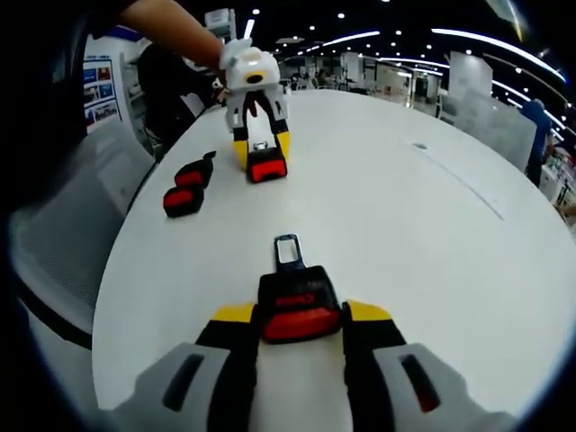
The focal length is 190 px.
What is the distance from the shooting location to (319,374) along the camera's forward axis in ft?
0.31

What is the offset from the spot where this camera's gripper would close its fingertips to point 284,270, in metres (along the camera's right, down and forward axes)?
(-0.011, -0.025, 0.011)

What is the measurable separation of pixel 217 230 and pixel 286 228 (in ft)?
0.25

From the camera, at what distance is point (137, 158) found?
0.32 m

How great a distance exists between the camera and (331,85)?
3.98 meters

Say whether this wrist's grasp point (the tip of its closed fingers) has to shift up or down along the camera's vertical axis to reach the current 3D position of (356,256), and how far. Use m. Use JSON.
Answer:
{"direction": "up", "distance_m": 0.030}

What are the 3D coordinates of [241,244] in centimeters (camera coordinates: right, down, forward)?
(-5.2, 2.4, 18.0)

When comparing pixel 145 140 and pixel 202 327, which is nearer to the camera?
pixel 202 327

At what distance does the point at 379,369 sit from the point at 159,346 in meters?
0.16

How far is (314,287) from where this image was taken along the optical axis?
0.371 ft

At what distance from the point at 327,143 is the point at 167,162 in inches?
14.91

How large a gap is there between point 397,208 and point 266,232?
6.11 inches

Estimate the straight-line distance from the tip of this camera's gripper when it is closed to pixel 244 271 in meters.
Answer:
0.06

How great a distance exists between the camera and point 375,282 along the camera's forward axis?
0.14 meters

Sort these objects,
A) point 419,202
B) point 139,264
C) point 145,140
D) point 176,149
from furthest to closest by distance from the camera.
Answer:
1. point 145,140
2. point 176,149
3. point 419,202
4. point 139,264

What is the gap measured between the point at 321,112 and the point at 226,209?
0.55 meters

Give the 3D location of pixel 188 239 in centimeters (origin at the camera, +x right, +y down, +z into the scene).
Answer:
(-11.7, 2.2, 18.7)

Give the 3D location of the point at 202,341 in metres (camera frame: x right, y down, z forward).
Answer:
(-0.040, 0.052, 0.062)

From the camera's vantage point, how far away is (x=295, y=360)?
0.10 metres

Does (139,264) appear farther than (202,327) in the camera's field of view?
Yes

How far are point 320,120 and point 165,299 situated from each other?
0.56 m

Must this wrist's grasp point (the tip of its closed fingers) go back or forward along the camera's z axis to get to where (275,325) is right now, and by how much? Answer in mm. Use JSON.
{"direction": "back", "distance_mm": 28}

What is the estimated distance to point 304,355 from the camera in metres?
0.10

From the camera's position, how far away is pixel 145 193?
0.913 ft

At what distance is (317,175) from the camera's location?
0.27 metres

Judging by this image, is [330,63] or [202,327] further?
[330,63]

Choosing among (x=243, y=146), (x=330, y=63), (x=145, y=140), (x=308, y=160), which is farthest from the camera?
(x=330, y=63)
